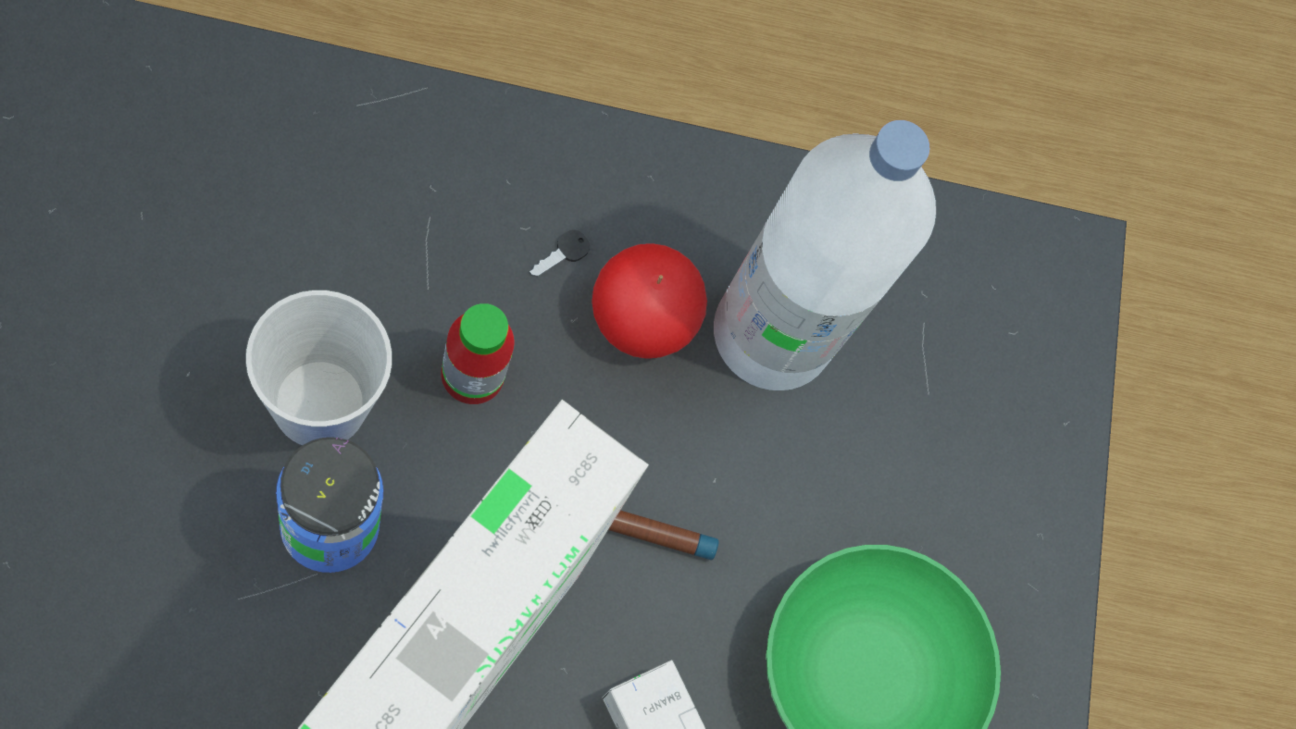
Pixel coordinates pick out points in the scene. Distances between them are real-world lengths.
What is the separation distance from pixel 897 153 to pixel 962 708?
408 mm

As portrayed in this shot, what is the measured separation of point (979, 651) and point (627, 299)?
1.087ft

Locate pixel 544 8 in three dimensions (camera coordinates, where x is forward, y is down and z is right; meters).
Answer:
(2.205, -0.429, -0.124)

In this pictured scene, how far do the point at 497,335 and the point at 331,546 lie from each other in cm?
16.8

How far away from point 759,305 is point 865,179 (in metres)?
0.172

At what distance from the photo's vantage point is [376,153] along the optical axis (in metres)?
1.292

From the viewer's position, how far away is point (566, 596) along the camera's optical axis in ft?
3.984

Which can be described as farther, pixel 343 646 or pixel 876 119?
pixel 876 119

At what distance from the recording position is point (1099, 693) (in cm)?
204.8

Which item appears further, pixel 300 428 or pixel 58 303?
pixel 58 303

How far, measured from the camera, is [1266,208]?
2284mm

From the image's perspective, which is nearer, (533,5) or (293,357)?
(293,357)

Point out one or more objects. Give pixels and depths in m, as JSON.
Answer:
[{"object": "cup", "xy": [318, 364], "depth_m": 1.232}]

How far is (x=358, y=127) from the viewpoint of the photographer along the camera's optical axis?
1296mm

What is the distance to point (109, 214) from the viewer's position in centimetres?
124.6

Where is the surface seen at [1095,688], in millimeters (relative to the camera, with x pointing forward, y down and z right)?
(2049, 363, 501)

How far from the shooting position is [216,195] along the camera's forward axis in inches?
49.70

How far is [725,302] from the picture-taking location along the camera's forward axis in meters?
1.255
